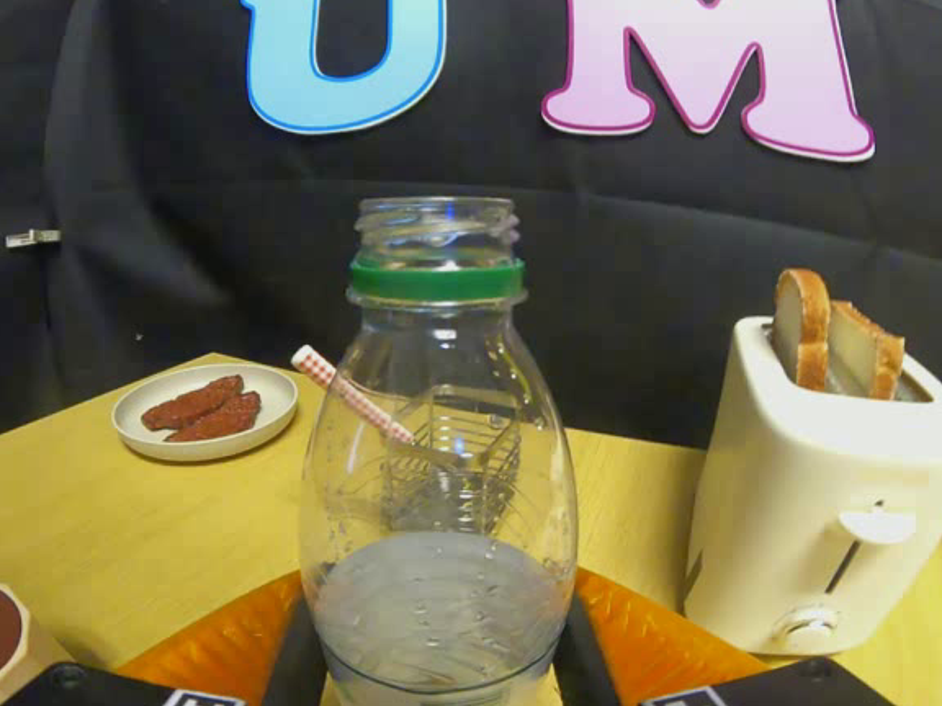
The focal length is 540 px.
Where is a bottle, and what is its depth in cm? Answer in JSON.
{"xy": [442, 510], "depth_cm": 9.1}
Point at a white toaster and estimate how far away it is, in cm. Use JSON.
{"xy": [834, 473], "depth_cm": 16.4}
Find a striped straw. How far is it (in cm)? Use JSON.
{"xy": [376, 415], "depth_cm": 9.3}
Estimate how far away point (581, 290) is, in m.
0.539
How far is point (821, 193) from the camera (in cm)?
40.6
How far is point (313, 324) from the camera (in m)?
0.718
